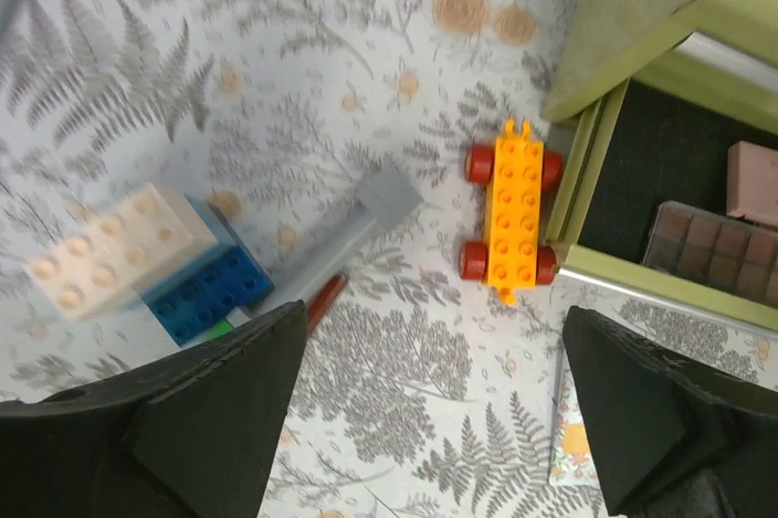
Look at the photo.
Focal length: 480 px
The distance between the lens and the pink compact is 0.324 m.
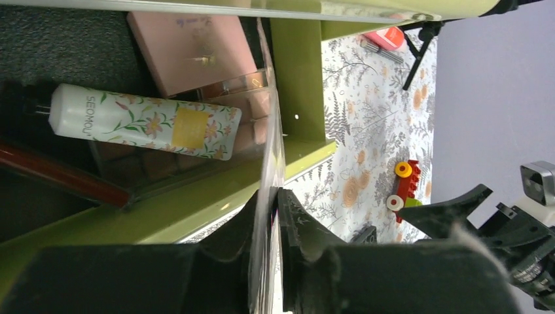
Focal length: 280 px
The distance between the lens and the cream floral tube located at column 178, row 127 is 0.160 m.
